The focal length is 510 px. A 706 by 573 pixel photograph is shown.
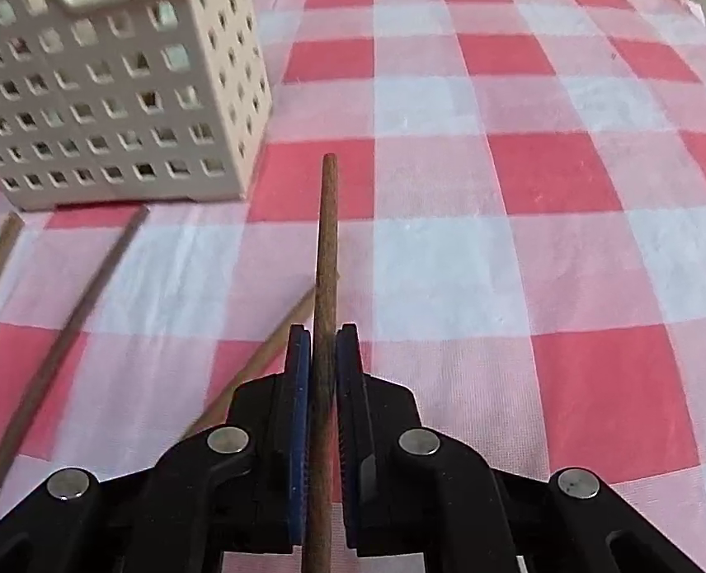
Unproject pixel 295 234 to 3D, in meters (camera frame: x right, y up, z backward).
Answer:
(-0.024, 0.022, -0.212)

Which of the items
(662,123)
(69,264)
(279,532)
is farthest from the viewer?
(662,123)

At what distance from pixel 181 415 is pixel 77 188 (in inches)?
5.17

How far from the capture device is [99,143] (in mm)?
199

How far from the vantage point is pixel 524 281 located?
18.8cm

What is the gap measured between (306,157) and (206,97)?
0.237ft

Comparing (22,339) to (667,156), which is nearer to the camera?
(22,339)

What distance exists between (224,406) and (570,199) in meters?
0.167

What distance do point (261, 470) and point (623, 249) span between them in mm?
177

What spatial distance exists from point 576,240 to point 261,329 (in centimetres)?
13.1

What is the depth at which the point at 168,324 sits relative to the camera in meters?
0.189

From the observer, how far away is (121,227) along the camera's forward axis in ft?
0.732

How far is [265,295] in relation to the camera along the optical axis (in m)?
0.195

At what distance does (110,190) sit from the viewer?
0.728 feet

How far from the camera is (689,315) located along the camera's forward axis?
0.170m

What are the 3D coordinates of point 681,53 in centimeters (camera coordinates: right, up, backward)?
(24.6, 16.0, -28.8)

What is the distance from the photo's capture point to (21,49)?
0.157 m

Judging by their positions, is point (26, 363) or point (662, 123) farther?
point (662, 123)

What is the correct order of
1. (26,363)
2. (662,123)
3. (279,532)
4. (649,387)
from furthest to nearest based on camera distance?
1. (662,123)
2. (26,363)
3. (649,387)
4. (279,532)

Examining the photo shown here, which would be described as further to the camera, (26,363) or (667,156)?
(667,156)

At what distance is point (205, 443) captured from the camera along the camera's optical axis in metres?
0.077

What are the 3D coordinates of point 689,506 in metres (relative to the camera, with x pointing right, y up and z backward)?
(0.109, -0.075, -0.128)

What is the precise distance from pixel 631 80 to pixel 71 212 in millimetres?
336
